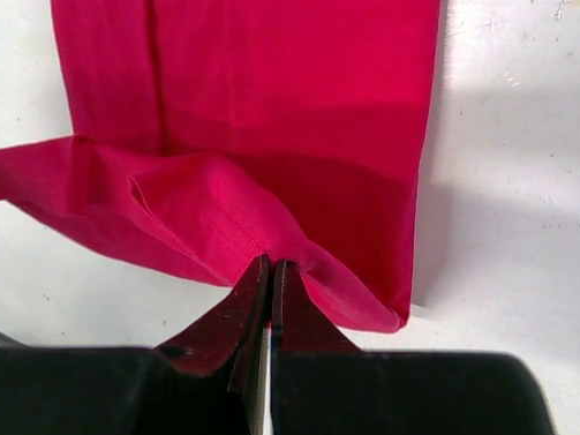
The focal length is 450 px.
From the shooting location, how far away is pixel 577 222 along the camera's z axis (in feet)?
0.640

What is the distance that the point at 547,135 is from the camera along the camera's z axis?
0.621 ft

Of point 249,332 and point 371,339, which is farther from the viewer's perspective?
point 371,339

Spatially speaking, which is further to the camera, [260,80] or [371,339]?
[371,339]

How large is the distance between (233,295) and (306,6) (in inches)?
6.41

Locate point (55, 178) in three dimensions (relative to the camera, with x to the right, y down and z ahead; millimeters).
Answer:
(-133, -22, 255)

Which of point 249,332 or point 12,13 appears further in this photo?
point 12,13

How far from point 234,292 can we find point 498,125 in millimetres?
149

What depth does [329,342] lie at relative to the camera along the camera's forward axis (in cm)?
8.0

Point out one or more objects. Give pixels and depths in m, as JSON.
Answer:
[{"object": "cloth", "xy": [258, 51], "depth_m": 0.236}]

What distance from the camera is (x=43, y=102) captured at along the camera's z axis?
351mm

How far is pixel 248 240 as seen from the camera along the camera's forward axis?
0.574 ft

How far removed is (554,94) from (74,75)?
29.3 cm

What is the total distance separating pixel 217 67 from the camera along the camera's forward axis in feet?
0.833

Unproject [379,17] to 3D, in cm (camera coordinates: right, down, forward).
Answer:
(4.0, -8.9, 20.1)

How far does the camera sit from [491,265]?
0.221 meters

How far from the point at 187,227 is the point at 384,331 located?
125mm

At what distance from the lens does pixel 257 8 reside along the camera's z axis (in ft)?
0.749
